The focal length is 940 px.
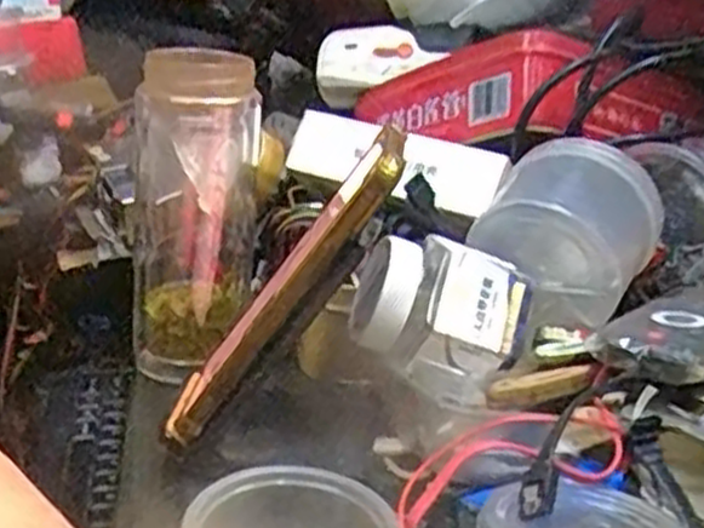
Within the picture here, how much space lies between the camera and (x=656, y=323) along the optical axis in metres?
0.43

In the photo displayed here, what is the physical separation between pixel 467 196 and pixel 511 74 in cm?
8.0

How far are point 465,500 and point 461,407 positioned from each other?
3.9 cm

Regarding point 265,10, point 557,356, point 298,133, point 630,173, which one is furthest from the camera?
point 265,10

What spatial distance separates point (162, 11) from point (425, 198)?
0.59 metres

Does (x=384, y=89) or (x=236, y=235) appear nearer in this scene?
(x=236, y=235)

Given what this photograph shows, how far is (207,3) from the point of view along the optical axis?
0.96 metres

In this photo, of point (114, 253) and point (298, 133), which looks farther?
point (114, 253)

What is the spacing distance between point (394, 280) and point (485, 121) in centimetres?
15.3

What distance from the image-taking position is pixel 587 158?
470 millimetres

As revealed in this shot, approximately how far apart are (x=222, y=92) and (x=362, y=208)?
12.6cm

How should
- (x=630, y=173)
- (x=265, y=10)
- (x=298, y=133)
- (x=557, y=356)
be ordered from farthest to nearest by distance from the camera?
1. (x=265, y=10)
2. (x=298, y=133)
3. (x=630, y=173)
4. (x=557, y=356)

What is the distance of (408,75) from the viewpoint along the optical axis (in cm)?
62.7

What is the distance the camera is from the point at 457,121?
0.58 metres

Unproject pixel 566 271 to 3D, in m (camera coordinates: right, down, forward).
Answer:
(0.105, 0.004, 0.463)

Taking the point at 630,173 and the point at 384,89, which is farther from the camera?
the point at 384,89

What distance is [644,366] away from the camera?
0.41 metres

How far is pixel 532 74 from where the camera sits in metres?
0.53

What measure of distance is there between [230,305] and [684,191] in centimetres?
27.0

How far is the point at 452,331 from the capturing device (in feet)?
1.39

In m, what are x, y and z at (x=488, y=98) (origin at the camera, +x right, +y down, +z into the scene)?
(0.079, -0.095, 0.543)

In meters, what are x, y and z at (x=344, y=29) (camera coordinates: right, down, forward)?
(-0.005, -0.165, 0.662)

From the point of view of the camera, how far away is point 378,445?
45.2 cm
